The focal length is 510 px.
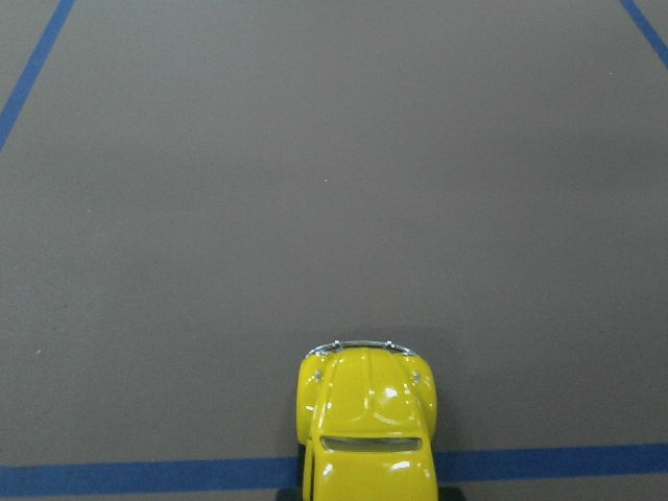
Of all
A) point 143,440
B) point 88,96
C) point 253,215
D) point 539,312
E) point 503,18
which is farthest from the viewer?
point 503,18

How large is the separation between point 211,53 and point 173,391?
0.22 meters

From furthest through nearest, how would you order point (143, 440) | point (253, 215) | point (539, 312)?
point (253, 215)
point (539, 312)
point (143, 440)

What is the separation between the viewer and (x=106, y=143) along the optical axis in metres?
0.27

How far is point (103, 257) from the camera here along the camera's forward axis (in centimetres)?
23.2

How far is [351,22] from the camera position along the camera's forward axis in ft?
1.10

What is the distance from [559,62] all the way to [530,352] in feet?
0.64

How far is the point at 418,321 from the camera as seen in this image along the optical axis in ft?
0.70

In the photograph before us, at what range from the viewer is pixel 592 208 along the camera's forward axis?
0.814ft

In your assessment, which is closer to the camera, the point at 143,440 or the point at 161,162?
the point at 143,440

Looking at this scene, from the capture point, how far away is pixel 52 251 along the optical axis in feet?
0.77

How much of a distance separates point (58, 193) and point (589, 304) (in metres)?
0.26

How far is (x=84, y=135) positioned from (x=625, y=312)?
0.29 m

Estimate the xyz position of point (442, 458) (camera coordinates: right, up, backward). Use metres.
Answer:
(0.023, -0.076, -0.184)

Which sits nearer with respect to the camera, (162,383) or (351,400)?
(351,400)

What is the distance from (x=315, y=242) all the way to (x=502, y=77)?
0.520ft

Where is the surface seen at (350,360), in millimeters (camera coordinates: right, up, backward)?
(-9, -36, -164)

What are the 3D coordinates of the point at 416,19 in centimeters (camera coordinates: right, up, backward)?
(2.5, 15.3, -33.9)

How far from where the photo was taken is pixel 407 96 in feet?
0.97

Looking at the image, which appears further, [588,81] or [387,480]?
[588,81]

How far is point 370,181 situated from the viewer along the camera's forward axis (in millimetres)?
258

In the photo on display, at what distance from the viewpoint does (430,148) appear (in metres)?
0.27

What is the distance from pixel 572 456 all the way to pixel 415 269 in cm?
9.6
